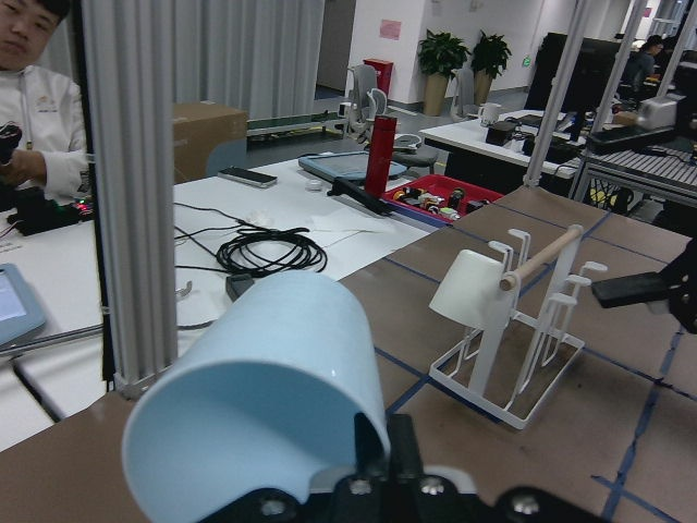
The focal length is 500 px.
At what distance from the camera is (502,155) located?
6.767ft

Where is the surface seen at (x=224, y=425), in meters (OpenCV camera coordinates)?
(-0.043, 0.055, 0.172)

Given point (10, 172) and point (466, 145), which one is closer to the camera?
point (10, 172)

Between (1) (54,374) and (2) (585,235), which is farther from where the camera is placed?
(2) (585,235)

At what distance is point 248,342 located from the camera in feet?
0.450

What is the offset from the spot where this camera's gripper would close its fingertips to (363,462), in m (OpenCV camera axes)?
(-0.009, -0.007, -0.033)

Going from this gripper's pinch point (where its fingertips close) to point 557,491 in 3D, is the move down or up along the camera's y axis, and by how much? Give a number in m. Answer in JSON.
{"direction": "down", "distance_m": 0.178}

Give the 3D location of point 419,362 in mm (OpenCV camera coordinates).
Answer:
(93, 133, 682)

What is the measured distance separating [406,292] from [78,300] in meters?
0.546

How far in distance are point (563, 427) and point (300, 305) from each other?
21.52 inches

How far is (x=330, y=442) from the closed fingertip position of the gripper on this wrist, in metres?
0.031

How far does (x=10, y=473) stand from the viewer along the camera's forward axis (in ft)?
1.514

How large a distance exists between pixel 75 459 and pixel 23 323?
0.326m

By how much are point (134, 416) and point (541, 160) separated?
55.70 inches

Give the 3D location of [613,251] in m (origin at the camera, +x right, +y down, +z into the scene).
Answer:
(0.575, -0.027, 1.106)

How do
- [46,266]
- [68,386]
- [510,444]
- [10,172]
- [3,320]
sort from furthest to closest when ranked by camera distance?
[10,172]
[46,266]
[3,320]
[68,386]
[510,444]

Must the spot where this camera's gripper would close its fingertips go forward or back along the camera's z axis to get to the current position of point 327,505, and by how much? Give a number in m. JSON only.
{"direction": "back", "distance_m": 0.048}

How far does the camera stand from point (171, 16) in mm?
427

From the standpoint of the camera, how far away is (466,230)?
1.112 m

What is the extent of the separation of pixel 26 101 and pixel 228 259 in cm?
80.0

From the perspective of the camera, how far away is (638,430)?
614 millimetres

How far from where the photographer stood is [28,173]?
115.7 cm

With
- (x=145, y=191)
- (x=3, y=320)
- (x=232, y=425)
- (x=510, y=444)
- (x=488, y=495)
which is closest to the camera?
(x=232, y=425)

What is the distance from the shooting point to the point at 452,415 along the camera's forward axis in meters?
0.601

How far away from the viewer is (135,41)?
0.406m

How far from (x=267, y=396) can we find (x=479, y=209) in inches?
43.96

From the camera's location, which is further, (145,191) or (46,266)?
(46,266)
